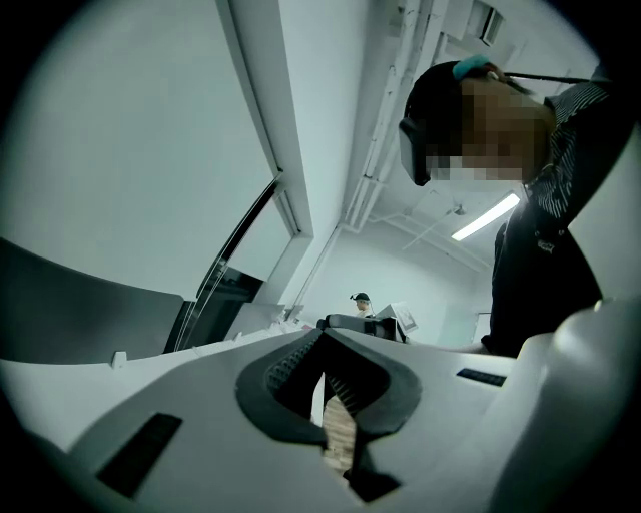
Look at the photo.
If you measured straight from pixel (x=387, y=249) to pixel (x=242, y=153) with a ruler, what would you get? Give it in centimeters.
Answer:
~226.2 centimeters
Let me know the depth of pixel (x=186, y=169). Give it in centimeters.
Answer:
Its depth is about 32.6 centimeters.
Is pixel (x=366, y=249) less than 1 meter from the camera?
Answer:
No.
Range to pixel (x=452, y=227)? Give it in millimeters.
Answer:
I'd say 1865 millimeters.
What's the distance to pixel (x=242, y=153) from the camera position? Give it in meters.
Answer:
It's roughly 0.481 meters from the lens.
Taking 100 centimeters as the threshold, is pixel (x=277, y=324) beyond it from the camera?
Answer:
Yes.
